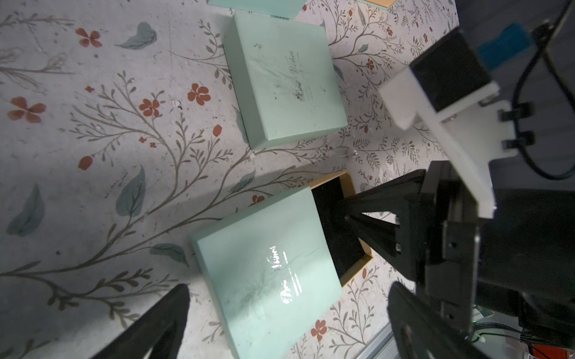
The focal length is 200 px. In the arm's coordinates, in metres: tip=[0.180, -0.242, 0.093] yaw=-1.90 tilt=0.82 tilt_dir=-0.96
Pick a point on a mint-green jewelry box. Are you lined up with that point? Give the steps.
Mint-green jewelry box: at (262, 252)
Going straight down, the gripper lands at: (252, 272)
Offset right in the picture ≈ 0.007 m
Offset up in the picture ≈ 0.011 m
Picture right, in the arm's axes = (cos(yaw), sin(yaw)) = (cos(-1.90), sin(-1.90)) = (-0.323, -0.946)
Picture up, in the arm's axes = (-sin(yaw), cos(yaw)) = (0.946, -0.323)
Move = offset right × picture right + offset up × picture up = 0.007 × (-0.323, -0.946) + 0.011 × (0.946, -0.323) = (0.008, -0.010) m
Target = tip + move = (0.180, -0.242) + (0.008, -0.010) = (0.188, -0.252) m
Length of the move = √(0.008² + (-0.010)²) = 0.013 m
Lined up (within 0.02 m)? 0.013 < 0.02, so yes
